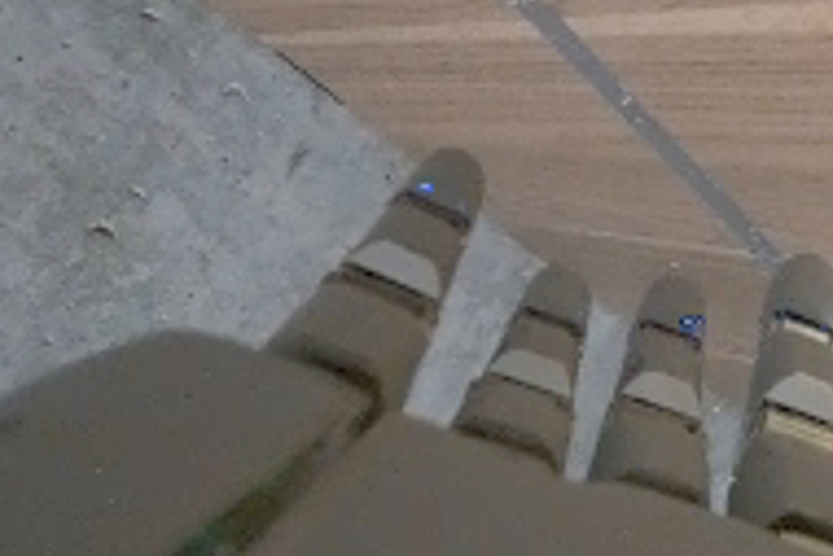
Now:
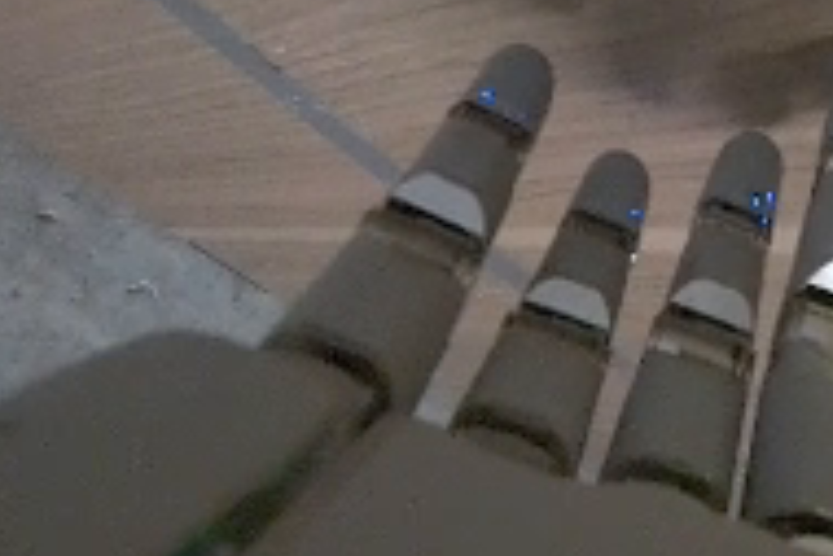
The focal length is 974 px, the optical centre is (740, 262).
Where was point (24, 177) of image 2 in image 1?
out of view
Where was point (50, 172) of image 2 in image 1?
out of view
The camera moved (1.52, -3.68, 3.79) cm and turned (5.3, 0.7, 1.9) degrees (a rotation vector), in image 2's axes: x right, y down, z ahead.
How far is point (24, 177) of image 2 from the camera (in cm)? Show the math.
Match in image 1: out of view, so can't triangulate
Estimated depth ≈ 40.8 cm
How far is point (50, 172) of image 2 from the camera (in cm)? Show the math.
Match in image 1: out of view, so can't triangulate
Estimated depth ≈ 41.5 cm
